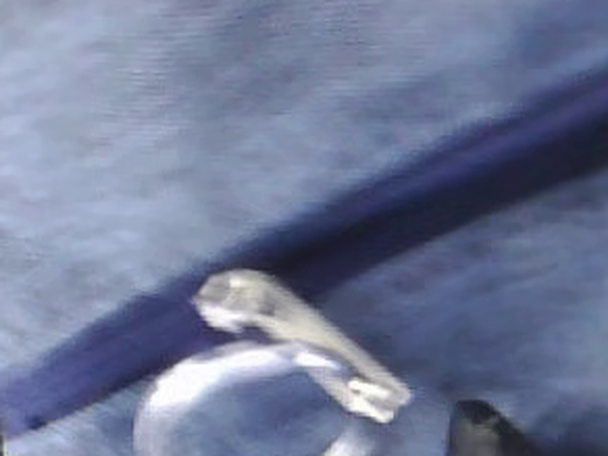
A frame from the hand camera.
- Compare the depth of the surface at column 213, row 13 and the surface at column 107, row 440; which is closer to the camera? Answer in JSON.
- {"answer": "surface at column 213, row 13"}
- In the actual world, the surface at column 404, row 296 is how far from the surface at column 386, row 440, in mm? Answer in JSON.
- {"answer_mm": 18}
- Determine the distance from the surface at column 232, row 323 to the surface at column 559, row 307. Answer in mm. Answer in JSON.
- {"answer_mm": 36}
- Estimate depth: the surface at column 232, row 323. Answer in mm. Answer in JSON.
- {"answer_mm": 116}
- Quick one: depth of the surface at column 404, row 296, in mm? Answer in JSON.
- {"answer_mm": 115}
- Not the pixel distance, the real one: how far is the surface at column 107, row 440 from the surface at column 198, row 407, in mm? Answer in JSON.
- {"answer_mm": 15}
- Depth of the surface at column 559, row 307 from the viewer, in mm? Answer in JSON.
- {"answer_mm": 111}
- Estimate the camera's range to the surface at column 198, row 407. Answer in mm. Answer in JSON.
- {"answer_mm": 122}
